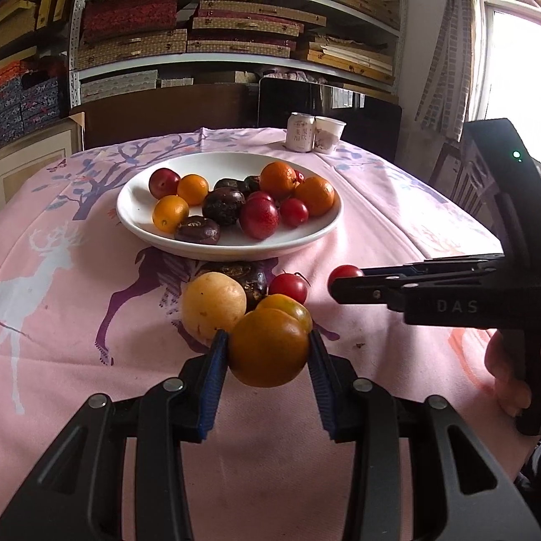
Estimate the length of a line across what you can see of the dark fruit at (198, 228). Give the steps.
Real span ≈ 3.8 cm
Edges: (178, 226), (220, 232)
Span in the image = sqrt((220 - 178)^2 + (232 - 226)^2) = 42 px
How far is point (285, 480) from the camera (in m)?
0.101
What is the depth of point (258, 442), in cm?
11.8
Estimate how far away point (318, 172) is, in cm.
43.8
